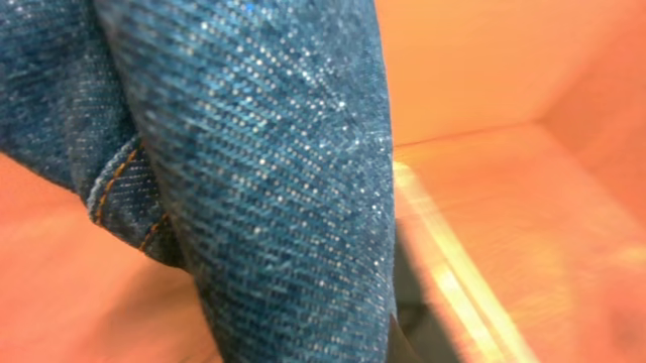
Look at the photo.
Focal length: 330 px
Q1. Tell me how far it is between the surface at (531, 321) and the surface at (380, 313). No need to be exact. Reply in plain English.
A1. About 618mm apart.

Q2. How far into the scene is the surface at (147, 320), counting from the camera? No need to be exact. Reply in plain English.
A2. The camera is 412mm from the surface at (147, 320).

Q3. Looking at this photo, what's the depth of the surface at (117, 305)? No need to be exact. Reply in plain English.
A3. Looks like 413mm.

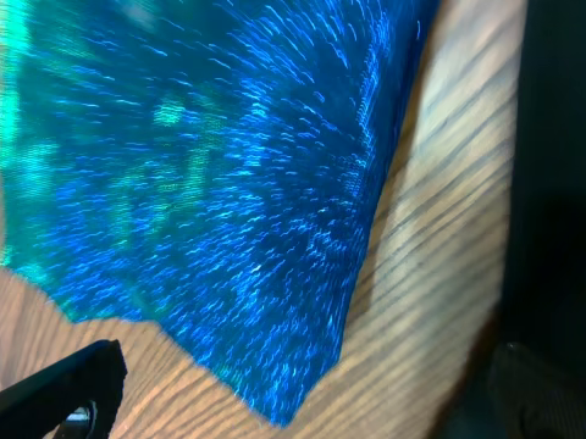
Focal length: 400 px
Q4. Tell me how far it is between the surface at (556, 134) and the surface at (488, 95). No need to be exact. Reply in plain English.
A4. About 28mm apart.

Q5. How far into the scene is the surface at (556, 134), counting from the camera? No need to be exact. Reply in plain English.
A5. The camera is 140mm from the surface at (556, 134).

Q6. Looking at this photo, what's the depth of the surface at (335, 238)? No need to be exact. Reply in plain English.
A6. Looks like 182mm.

